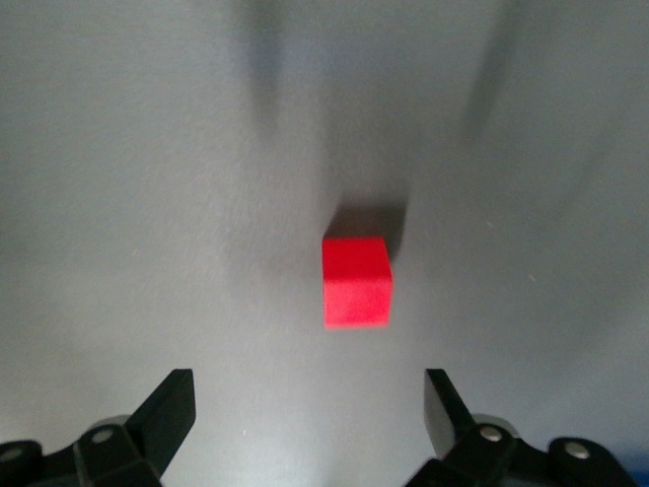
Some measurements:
**Question:** What gripper opening do I need for the red cube? Answer in a sentence.
**Answer:** To grasp the red cube, the gripper must open about 1.3 inches.

**Question:** Can you tell how far the red cube is from the camera? Answer in a sentence.
**Answer:** From where the picture was taken, the red cube is about 7.6 inches away.

